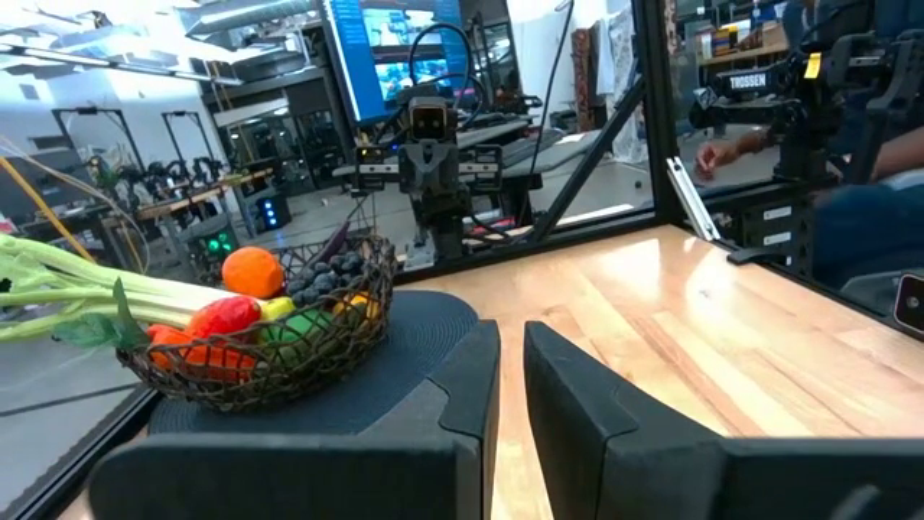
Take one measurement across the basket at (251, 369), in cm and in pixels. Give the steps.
Physical size ≈ 25.6 cm
Opposite edges: (180, 397), (395, 259)
Size in the image = √((395 − 180)² + (397 − 259)²) = 255 px
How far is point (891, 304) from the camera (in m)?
0.42
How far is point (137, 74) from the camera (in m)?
4.69
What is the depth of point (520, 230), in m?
0.90
